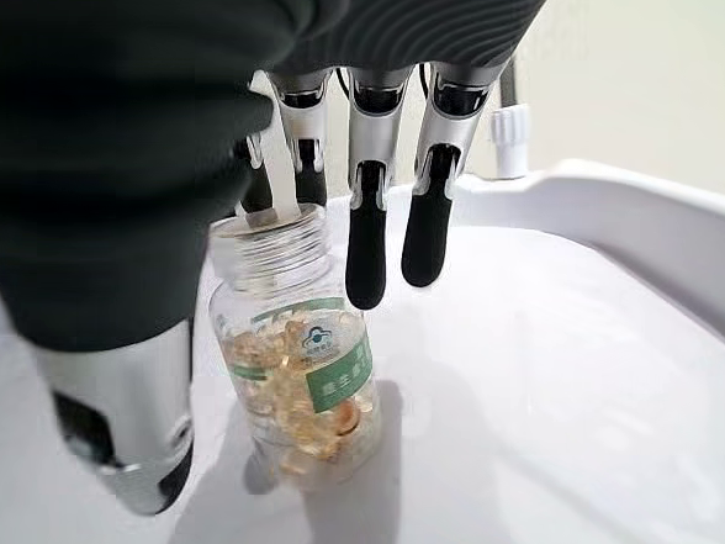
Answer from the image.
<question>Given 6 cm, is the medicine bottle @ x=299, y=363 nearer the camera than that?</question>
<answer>No</answer>
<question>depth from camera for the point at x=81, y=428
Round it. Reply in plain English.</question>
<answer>Estimated at 6 cm.</answer>
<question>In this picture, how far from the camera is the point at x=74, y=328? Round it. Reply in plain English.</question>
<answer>Approximately 5 cm.</answer>
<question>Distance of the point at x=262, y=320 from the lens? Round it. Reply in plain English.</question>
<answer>The depth is 13 cm.</answer>
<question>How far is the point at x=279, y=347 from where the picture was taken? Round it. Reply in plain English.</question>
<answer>Looks like 13 cm.</answer>
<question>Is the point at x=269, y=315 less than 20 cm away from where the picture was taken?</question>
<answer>Yes</answer>
